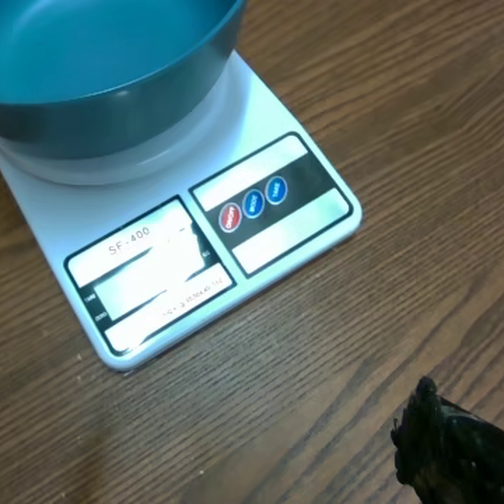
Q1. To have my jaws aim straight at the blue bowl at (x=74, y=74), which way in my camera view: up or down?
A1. Up

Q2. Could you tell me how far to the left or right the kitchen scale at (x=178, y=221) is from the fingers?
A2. Left: 0.007m

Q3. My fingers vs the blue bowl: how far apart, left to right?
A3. Left: 0.065m

